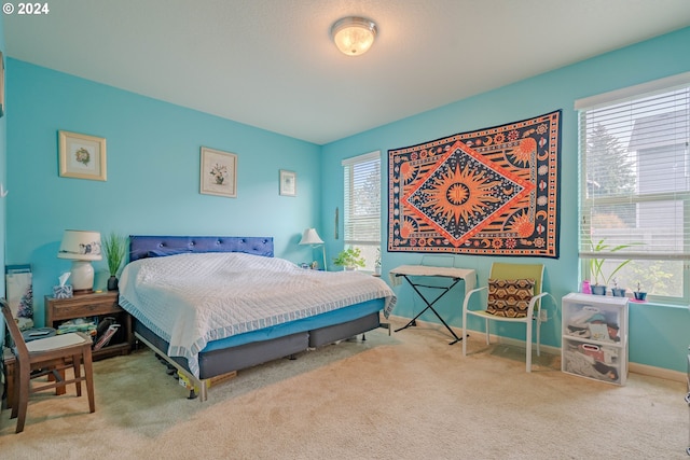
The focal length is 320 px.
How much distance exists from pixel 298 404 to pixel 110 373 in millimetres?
1663

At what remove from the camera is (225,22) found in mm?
2291

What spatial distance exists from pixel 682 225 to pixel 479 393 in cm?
200

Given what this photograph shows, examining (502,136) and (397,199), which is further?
(397,199)

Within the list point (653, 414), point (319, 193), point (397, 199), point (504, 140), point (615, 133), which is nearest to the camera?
point (653, 414)

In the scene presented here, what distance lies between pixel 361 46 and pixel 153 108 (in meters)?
2.53

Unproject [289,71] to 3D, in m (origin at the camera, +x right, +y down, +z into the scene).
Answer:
(-0.52, -1.47, 2.97)

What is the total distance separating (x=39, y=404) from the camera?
2068 millimetres

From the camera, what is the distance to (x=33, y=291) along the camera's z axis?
2.85 m

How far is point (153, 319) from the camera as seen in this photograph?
2.45 meters

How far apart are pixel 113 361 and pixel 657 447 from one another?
12.6 feet

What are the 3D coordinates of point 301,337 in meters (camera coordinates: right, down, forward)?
(-0.35, 0.87, 2.60)

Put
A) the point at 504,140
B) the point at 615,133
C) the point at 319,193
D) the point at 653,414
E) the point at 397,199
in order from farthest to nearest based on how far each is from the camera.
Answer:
the point at 319,193 > the point at 397,199 > the point at 504,140 > the point at 615,133 > the point at 653,414

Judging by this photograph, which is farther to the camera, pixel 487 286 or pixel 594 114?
pixel 487 286

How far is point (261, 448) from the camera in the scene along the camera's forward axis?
65.2 inches

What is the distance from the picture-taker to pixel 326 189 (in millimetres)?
5215

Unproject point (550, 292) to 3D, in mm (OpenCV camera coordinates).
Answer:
(1924, 586, 2998)

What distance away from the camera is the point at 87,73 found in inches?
118

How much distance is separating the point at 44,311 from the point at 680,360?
17.2ft

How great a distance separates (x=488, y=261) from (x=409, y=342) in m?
1.21

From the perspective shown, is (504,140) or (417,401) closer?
(417,401)

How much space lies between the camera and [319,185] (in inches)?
208

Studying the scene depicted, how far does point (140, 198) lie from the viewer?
11.3 ft
